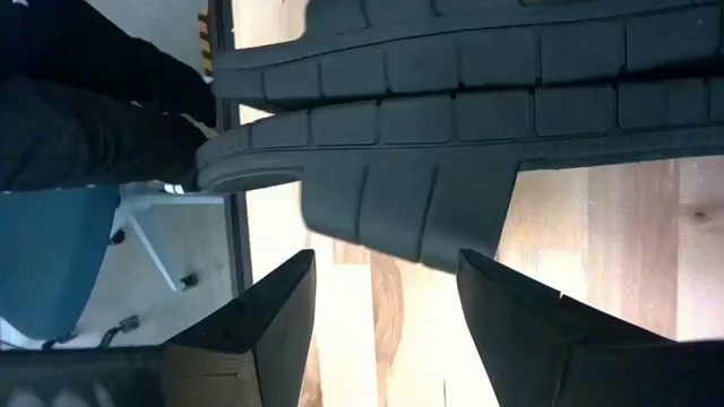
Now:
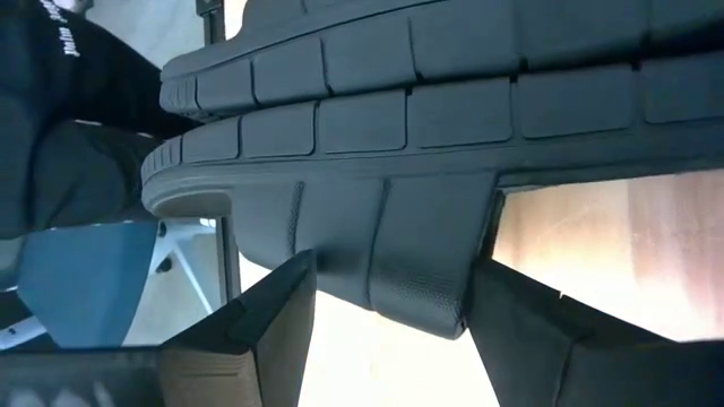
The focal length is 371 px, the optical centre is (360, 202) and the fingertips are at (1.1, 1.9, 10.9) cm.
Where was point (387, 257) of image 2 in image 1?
[437, 226]
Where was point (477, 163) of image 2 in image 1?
[504, 153]
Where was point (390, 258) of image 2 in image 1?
[439, 226]
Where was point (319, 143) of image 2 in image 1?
[382, 134]
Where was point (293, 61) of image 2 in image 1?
[358, 65]
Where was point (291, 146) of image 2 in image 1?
[357, 136]
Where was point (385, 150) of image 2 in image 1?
[435, 142]
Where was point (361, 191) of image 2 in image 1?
[416, 175]
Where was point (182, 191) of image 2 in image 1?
[250, 172]
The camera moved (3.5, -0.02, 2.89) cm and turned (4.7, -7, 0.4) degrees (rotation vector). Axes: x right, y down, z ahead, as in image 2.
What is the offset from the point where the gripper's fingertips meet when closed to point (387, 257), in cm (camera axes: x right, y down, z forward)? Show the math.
In image 1: (437, 226)
Lens distortion: small
Without the rotation = (437, 226) rotated by (-4.7, 7, -0.4) degrees = (487, 257)
Parallax in x = 487 − 387 = 100 px
Pixels from centre = 487 − 360 = 127 px
Depth = (focal length × move right − pixels from centre × move ahead) / parallax = (371 × 3.5 − 127 × 2.89) / 100 = (1298.5 − 367.03) / 100 = 931.47 / 100 = 9.3 cm
Right of the camera = (x − centre x) × depth / focal length = (387 − 360) × 9.3 / 371 = 0.7 cm
Down from the camera = (y − centre y) × depth / focal length = (257 − 202) × 9.3 / 371 = 1.4 cm
From the fingertips = (right, down, depth) − fingertips = (0.7, 1.4, 9.3) − (1.1, 1.9, 10.9) = (-0.4, -0.5, -1.6) cm
If I closed now, would that point be between the fingertips? yes
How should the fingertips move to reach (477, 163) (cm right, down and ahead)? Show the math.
In image 1: (504, 153)
Lens distortion: small
Without the rotation = (504, 153) rotated by (-4.7, 7, -0.4) degrees = (557, 181)
Parallax in x = 557 − 477 = 80 px
Pixels from centre = 557 − 360 = 197 px
Depth = (focal length × move right − pixels from centre × move ahead) / parallax = (371 × 3.5 − 197 × 2.89) / 80 = (1298.5 − 569.33) / 80 = 729.17 / 80 = 9.1 cm
Right of the camera = (x − centre x) × depth / focal length = (477 − 360) × 9.1 / 371 = 2.9 cm
Down from the camera = (y − centre y) × depth / focal length = (163 − 202) × 9.1 / 371 = -1.0 cm
From the fingertips = (right, down, depth) − fingertips = (2.9, -1.0, 9.1) − (1.1, 1.9, 10.9) = (1.8, -2.9, -1.8) cm
If I closed now, would that point be between the fingertips? no
